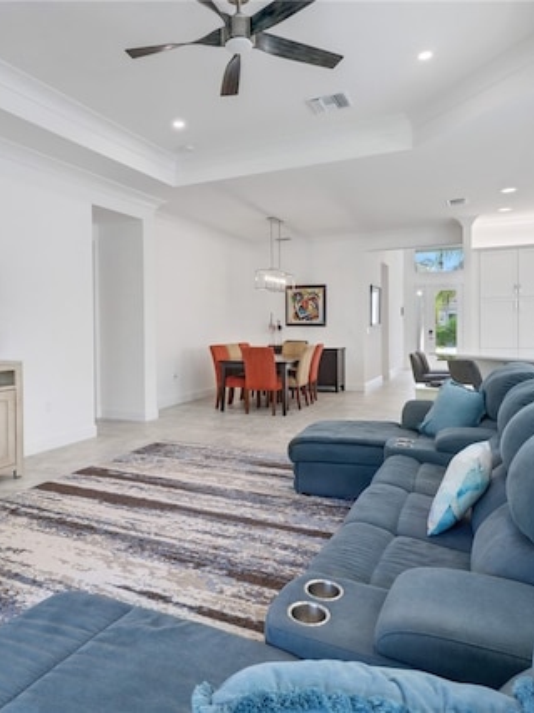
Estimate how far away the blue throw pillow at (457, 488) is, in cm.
195.0
